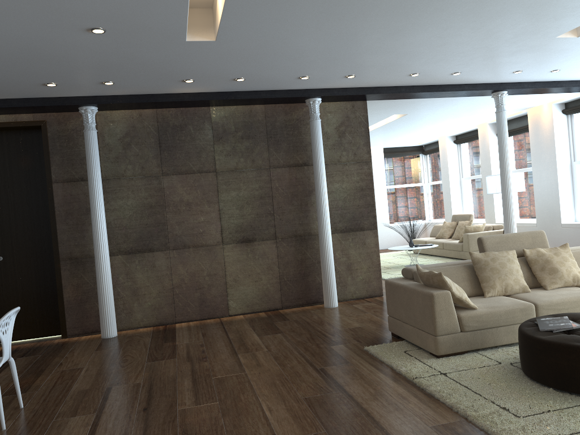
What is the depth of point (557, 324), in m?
3.736
